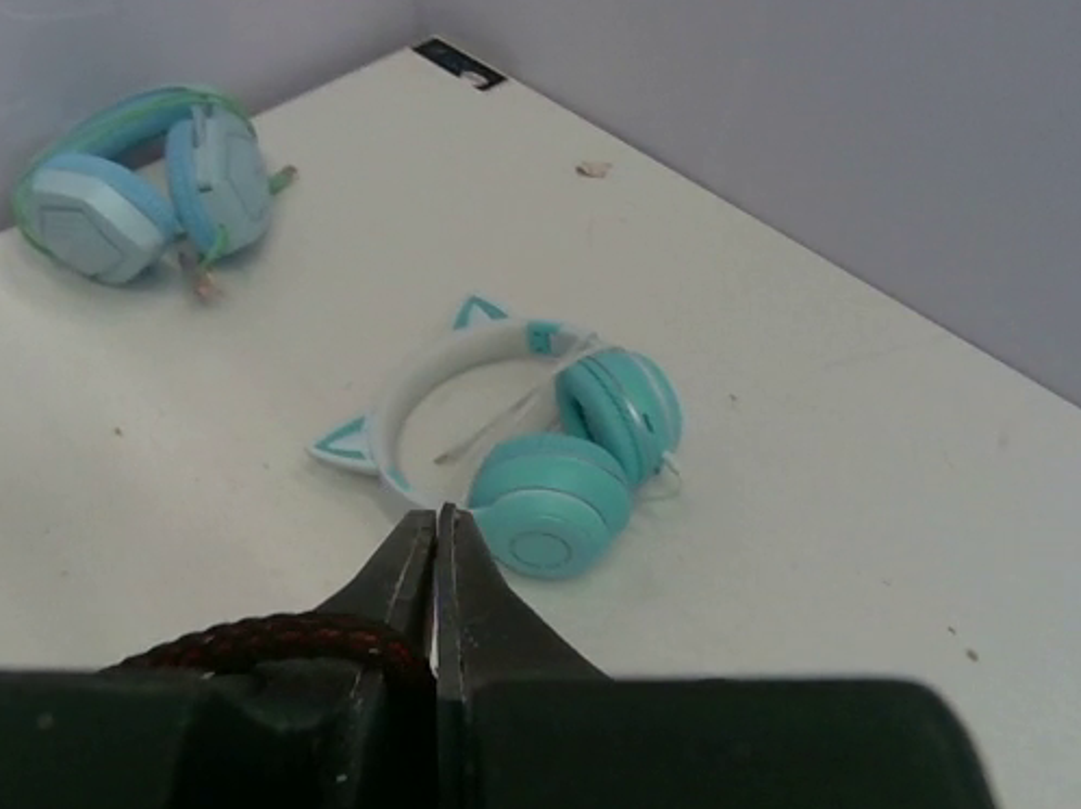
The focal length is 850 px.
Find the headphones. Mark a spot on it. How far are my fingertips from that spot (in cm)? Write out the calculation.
Where the fingertips would meet: pixel (437, 530), depth ≈ 14.9 cm
Headphones: pixel (90, 215), depth ≈ 56.2 cm
Forward = object depth - fingertip depth = 56.2 - 14.9 = 41.3 cm
Right of the fingertips ≈ -24.9 cm
Down from the fingertips ≈ -16.3 cm
Total distance = √(forward² + right² + down²) = √(41.3² + (-24.9)² + (-16.3)²) = 50.9 cm
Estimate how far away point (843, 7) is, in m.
0.545
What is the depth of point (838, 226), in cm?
63.6
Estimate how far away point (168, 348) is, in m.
0.602
